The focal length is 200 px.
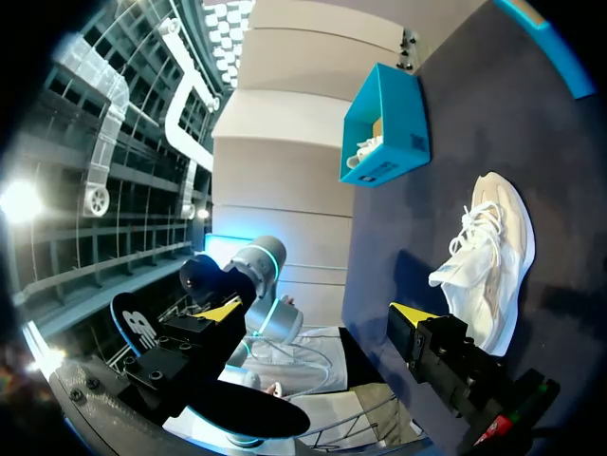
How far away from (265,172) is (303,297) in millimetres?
1359

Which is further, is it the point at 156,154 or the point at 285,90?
the point at 156,154

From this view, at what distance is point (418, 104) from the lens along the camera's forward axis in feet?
1.346

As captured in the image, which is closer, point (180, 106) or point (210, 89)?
point (180, 106)

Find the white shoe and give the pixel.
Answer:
(488, 257)

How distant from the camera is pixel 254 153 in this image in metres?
1.647

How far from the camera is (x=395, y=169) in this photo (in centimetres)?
52.4

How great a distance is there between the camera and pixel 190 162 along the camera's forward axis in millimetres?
4914

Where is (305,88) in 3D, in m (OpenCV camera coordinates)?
(-0.117, -1.582, 1.769)

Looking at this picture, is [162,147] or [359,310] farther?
[162,147]

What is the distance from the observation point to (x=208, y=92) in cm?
383.1

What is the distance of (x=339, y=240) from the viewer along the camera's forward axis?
6.932 ft

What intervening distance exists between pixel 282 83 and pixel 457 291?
231.7 cm

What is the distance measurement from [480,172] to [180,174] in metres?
6.704

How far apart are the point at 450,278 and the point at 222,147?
1.926 m

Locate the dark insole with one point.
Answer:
(238, 411)

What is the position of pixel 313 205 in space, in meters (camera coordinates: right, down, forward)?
(-0.031, -0.281, 1.988)

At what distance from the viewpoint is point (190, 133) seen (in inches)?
172.07

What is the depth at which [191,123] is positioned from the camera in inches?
166.06
